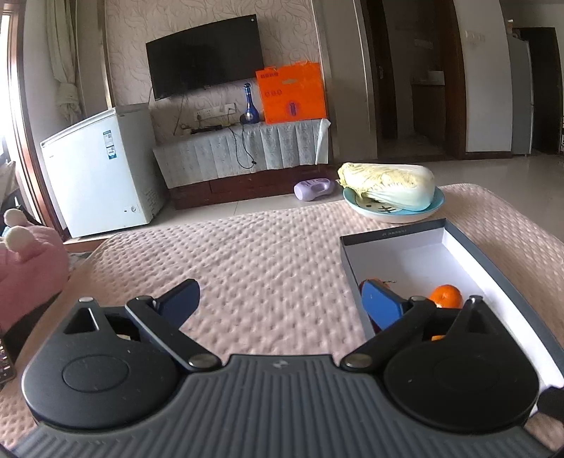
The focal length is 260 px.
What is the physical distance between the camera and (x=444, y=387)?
4.4 centimetres

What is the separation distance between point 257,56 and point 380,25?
2.066 m

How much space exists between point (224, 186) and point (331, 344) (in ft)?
5.466

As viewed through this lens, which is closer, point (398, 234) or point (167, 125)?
point (398, 234)

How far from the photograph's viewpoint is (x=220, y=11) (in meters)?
1.555

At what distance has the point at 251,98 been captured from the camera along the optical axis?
1.849 m

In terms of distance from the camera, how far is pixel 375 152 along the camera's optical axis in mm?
2106

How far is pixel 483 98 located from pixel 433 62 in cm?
123.0

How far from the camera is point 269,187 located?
180.5cm

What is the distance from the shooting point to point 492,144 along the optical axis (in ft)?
6.784

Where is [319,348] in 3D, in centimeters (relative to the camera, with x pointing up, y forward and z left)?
(-13.0, 24.4, -3.9)

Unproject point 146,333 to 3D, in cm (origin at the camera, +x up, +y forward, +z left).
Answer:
(-3.6, 7.1, 4.3)

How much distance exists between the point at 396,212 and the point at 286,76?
1351 millimetres

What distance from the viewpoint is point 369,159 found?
7.008 ft

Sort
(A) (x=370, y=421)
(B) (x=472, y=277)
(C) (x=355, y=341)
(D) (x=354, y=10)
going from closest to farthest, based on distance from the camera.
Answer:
(A) (x=370, y=421), (C) (x=355, y=341), (B) (x=472, y=277), (D) (x=354, y=10)

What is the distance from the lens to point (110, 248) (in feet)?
1.624

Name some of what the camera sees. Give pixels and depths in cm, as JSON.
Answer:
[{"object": "pink quilted counter", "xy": [264, 261], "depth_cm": 39.9}]

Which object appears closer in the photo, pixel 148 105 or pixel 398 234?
pixel 398 234
